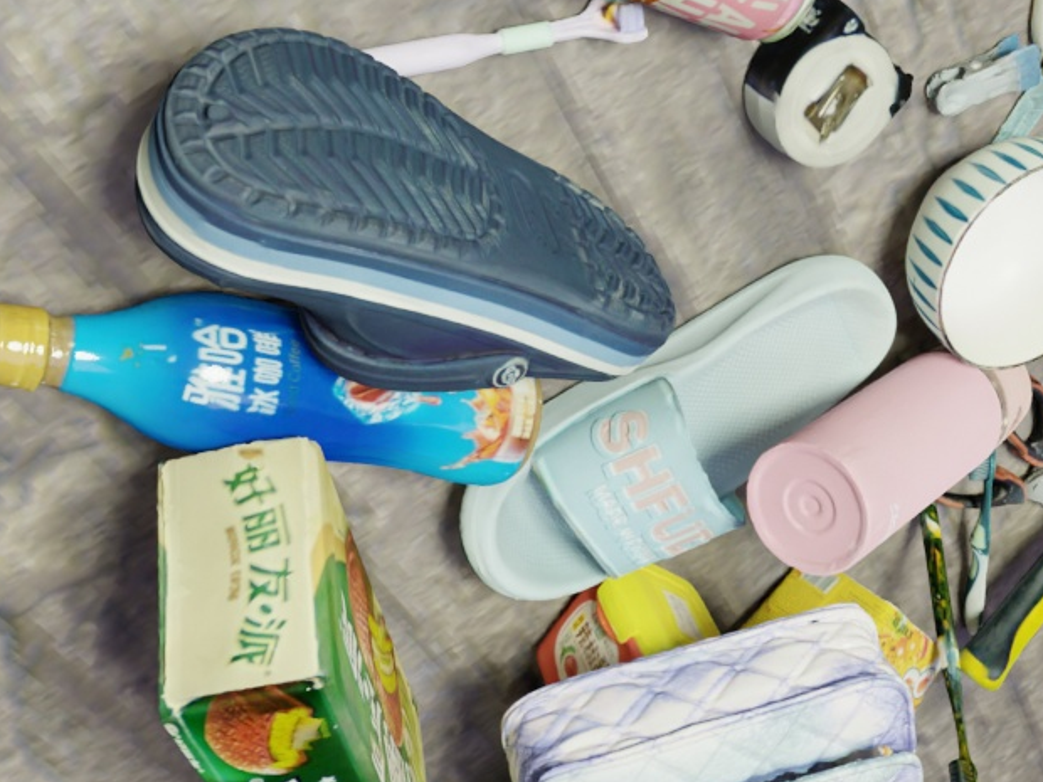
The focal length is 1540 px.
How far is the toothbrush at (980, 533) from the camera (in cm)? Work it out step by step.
Opposite edges: (985, 459), (973, 635)
Actual size across the view ≈ 10.6 cm
Size in the image = √((985 - 973)² + (635 - 459)²) = 176 px
Depth = focal length · actual size / size in the image = 1540 · 10.6 / 176 = 92.8 cm
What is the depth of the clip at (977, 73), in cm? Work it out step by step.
Opposite edges: (930, 106), (1042, 52)
Actual size across the view ≈ 6.0 cm
Size in the image = √((1042 - 930)² + (106 - 52)²) = 124 px
Depth = focal length · actual size / size in the image = 1540 · 6.0 / 124 = 74.5 cm
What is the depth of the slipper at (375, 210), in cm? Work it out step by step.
Opposite edges: (174, 74), (639, 366)
Actual size across the view ≈ 21.1 cm
Size in the image = √((639 - 174)² + (366 - 74)²) = 549 px
Depth = focal length · actual size / size in the image = 1540 · 21.1 / 549 = 59.2 cm
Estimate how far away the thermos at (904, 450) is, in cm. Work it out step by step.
Opposite edges: (775, 554), (1025, 368)
Actual size across the view ≈ 15.6 cm
Size in the image = √((1025 - 775)² + (554 - 368)²) = 312 px
Depth = focal length · actual size / size in the image = 1540 · 15.6 / 312 = 77.0 cm
